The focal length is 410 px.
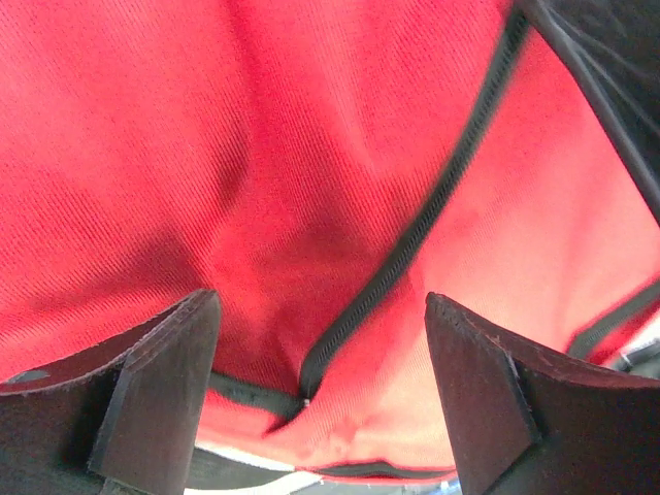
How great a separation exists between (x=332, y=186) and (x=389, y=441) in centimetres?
14.5

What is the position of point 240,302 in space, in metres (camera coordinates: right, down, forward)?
(-0.034, 0.020, 0.151)

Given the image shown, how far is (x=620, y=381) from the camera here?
0.213 feet

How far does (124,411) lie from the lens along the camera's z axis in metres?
0.077

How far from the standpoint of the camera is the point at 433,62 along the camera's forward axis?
12.8 cm

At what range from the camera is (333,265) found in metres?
0.146

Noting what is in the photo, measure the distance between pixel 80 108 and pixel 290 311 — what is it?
9.4 cm

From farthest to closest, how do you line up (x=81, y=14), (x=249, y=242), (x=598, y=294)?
(x=598, y=294) > (x=249, y=242) > (x=81, y=14)

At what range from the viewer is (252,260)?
14.4cm

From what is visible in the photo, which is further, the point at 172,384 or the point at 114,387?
the point at 172,384

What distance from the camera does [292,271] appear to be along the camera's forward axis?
0.147 metres

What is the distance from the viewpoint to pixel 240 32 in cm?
11.6

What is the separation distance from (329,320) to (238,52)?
97mm

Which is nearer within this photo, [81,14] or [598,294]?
[81,14]

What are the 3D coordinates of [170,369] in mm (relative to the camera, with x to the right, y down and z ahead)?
(-40, 30, 100)

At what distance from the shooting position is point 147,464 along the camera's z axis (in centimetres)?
8.8

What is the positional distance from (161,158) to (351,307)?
8.4 cm

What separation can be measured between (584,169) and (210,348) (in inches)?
6.58

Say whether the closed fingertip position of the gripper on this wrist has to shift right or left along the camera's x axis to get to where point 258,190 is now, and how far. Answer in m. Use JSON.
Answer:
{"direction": "left", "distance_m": 0.021}

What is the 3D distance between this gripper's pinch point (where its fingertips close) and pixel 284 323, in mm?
20

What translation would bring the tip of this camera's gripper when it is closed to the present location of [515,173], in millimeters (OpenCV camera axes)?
(76, -48, 9)

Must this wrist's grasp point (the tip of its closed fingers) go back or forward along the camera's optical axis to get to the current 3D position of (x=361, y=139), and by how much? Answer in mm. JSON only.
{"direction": "back", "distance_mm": 19}

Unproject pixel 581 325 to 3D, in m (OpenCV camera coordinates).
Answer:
(0.147, 0.044, 0.236)

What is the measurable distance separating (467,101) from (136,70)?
0.104m

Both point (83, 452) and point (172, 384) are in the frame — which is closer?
point (83, 452)

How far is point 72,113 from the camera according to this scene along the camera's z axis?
0.116m

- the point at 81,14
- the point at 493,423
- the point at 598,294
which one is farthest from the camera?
the point at 598,294
